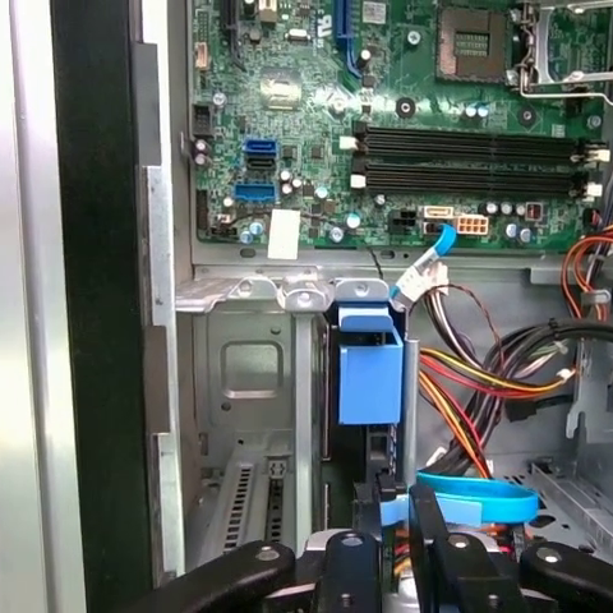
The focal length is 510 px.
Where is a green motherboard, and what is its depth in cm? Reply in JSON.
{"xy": [296, 77], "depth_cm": 28.4}
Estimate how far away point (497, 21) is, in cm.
29.4
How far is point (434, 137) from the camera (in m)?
0.29
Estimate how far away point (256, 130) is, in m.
0.28
